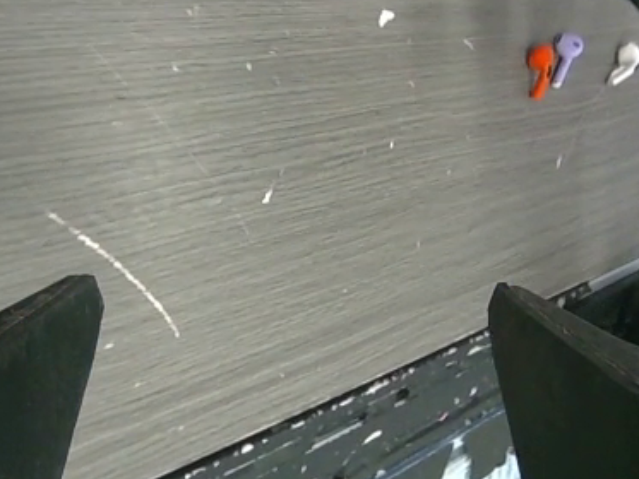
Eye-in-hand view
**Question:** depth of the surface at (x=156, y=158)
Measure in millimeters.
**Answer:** 261mm

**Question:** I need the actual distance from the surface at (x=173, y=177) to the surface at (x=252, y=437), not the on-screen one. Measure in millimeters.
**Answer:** 135mm

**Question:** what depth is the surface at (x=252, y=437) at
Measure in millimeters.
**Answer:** 324mm

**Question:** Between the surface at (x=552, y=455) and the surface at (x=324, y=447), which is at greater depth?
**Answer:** The surface at (x=324, y=447)

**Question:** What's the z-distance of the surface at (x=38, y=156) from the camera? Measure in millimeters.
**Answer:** 232mm

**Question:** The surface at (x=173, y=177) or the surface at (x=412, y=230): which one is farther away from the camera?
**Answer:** The surface at (x=412, y=230)

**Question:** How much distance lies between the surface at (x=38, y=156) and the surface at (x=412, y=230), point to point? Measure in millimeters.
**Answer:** 201mm

